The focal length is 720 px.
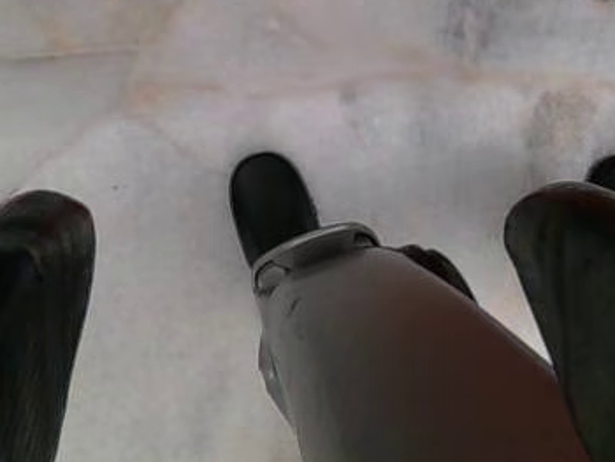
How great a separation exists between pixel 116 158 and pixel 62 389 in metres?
0.566

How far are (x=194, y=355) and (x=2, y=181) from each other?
0.762 feet

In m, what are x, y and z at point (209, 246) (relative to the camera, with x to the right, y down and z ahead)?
(-0.088, 0.014, 0.647)

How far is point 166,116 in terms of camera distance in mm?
629

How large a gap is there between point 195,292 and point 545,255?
0.570 metres

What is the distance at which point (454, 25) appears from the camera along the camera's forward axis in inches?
25.17

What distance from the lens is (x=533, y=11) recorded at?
2.111 ft

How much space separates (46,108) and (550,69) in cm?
45.3

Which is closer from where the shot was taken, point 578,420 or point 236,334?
point 578,420

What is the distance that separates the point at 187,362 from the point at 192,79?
0.835 ft

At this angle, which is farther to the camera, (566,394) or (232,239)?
(232,239)

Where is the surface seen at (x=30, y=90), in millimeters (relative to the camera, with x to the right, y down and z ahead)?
(-245, -124, 616)

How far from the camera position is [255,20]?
2.044ft

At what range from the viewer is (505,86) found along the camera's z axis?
65.2cm

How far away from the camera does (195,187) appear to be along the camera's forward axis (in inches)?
25.19

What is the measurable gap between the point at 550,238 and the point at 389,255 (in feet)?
0.480

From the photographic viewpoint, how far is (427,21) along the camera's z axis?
2.089ft

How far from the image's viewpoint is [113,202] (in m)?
0.635

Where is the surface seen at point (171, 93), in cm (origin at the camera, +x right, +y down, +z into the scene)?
(-12.1, -12.2, 62.6)

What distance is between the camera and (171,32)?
619mm
